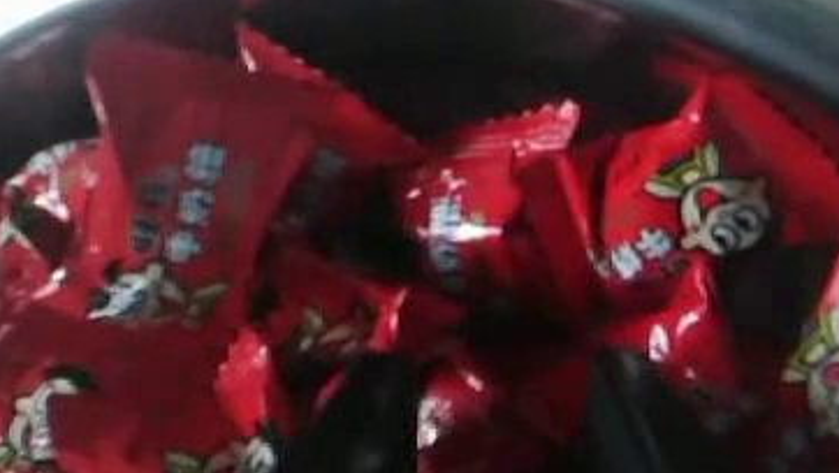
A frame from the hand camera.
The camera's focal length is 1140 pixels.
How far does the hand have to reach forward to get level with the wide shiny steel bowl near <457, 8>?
3cm.
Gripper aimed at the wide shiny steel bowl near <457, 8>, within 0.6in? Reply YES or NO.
NO.
